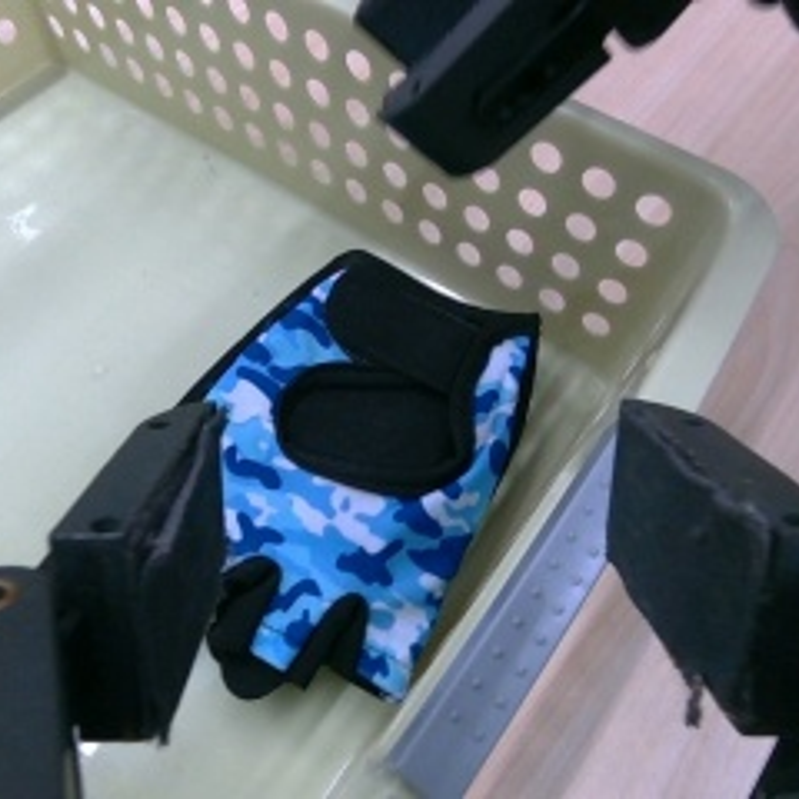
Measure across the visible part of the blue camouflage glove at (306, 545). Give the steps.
Actual span ~ 12.1 cm
Endpoints: (251, 696), (405, 277)
Span in the image = sqrt((405 - 251)**2 + (696 - 277)**2) = 446 px
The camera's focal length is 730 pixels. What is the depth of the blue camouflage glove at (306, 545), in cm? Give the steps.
Depth = focal length * actual span / span in the image = 730 * 12.1 / 446 = 19.8 cm
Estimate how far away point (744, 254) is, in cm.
15.0
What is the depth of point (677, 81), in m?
0.296
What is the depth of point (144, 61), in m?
0.263
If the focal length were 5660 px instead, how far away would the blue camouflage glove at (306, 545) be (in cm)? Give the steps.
Depth = focal length * actual span / span in the image = 5660 * 12.1 / 446 = 153.6 cm
